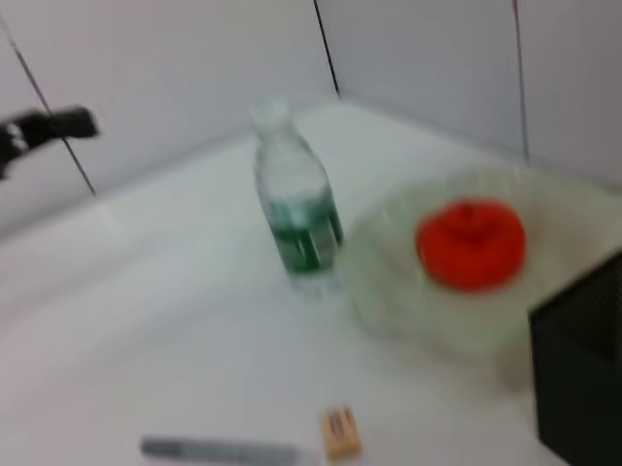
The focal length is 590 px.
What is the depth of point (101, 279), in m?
0.646
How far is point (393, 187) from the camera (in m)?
0.657
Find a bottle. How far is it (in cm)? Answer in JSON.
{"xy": [296, 215], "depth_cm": 47.5}
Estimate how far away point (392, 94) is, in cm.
80.7
